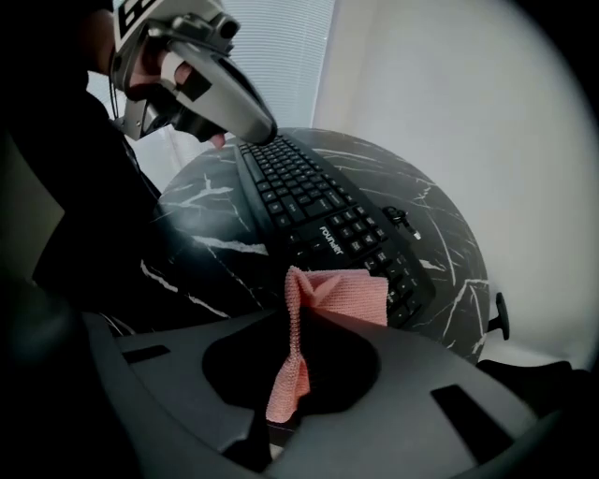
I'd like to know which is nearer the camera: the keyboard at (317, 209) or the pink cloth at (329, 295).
The pink cloth
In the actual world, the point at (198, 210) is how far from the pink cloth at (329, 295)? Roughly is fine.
22 cm
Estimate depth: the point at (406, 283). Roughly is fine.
13 cm
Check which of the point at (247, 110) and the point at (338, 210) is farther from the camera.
The point at (338, 210)
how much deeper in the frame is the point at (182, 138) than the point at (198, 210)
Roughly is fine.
28 cm
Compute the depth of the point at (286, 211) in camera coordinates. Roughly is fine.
18 cm
